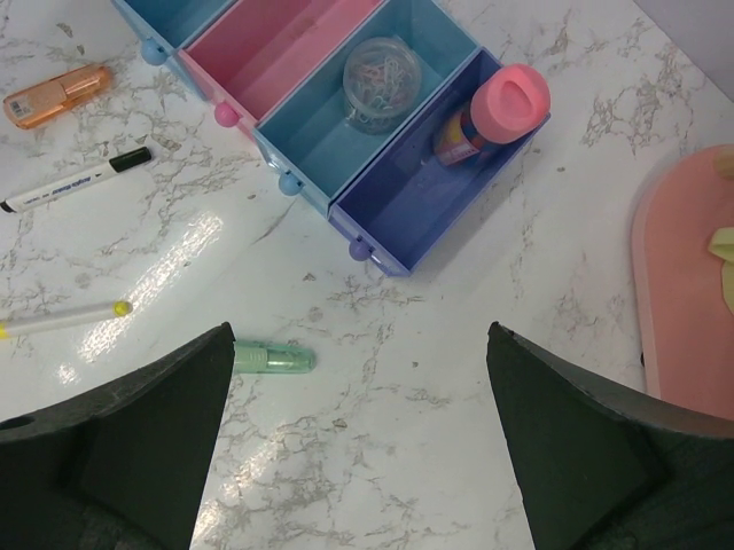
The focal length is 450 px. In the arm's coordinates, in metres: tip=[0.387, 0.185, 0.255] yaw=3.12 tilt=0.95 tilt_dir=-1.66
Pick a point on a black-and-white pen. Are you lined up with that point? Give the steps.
Black-and-white pen: pixel (83, 180)
Spot straight below the gripper: (335, 322)
Gap right in the picture ≈ -0.207 m
Gap up in the picture ≈ 0.118 m
Picture right, in the arm's axes = (cos(yaw), sin(yaw)) = (cos(3.12), sin(3.12)) = (-1.000, 0.022)
Picture up, in the arm's axes = (-sin(yaw), cos(yaw)) = (-0.022, -1.000)
Move = gap right × picture right + gap up × picture up = -0.207 × (-1.000, 0.022) + 0.118 × (-0.022, -1.000) = (0.204, -0.123) m
Goal = tip + move = (0.387, 0.185) + (0.204, -0.123) = (0.591, 0.062) m
Length of the move = √(0.204² + (-0.123)²) = 0.238 m
Lined up (within 0.02 m)? 0.238 ≥ 0.02, so no
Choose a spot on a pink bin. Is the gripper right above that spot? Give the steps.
Pink bin: pixel (266, 45)
Spot straight below the gripper: (335, 322)
Gap right in the picture ≈ -0.059 m
Gap up in the picture ≈ 0.240 m
Picture right, in the arm's axes = (cos(yaw), sin(yaw)) = (cos(3.12), sin(3.12)) = (-1.000, 0.022)
Picture up, in the arm's axes = (-sin(yaw), cos(yaw)) = (-0.022, -1.000)
Move = gap right × picture right + gap up × picture up = -0.059 × (-1.000, 0.022) + 0.240 × (-0.022, -1.000) = (0.054, -0.241) m
Goal = tip + move = (0.387, 0.185) + (0.054, -0.241) = (0.441, -0.056) m
Length of the move = √(0.054² + (-0.241)²) = 0.247 m
Lined up (within 0.02 m)? 0.247 ≥ 0.02, so no
